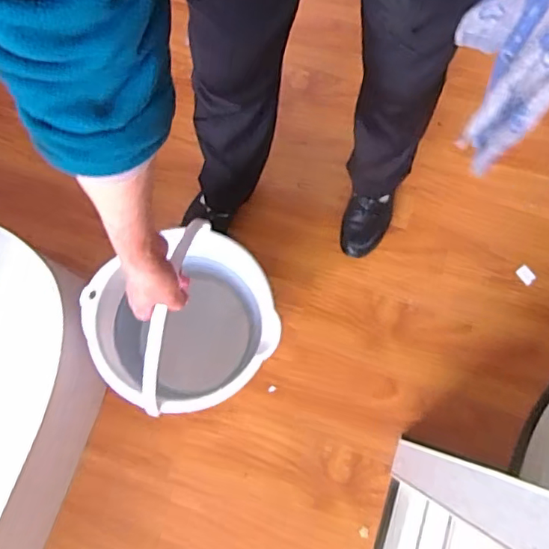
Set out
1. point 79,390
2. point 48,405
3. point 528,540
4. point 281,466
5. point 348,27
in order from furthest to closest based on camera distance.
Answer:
point 348,27, point 281,466, point 79,390, point 48,405, point 528,540

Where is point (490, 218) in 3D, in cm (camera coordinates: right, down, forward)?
(45.9, -12.1, 113.3)

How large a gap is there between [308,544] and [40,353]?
574 mm

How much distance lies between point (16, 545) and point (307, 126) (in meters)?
0.894

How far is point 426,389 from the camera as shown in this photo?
3.407 ft

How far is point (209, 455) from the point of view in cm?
101.5

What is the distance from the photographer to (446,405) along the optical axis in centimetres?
103.3

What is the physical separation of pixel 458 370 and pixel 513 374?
0.353ft

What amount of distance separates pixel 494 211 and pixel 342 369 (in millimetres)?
472

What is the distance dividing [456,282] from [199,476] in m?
0.628

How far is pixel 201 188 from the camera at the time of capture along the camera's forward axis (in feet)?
3.482

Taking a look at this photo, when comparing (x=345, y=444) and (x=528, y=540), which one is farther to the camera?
(x=345, y=444)

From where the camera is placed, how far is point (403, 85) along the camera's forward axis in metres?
0.673

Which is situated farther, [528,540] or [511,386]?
[511,386]

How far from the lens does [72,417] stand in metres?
0.891

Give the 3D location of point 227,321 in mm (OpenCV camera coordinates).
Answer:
(-79, 77, 915)

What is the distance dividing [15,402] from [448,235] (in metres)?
0.850

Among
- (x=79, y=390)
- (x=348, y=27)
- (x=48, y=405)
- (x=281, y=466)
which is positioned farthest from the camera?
(x=348, y=27)

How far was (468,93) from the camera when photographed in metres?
1.114

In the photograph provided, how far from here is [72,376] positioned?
2.772ft

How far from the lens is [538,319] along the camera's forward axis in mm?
1087

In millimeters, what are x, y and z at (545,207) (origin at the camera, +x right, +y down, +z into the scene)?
(578, -144, 1133)
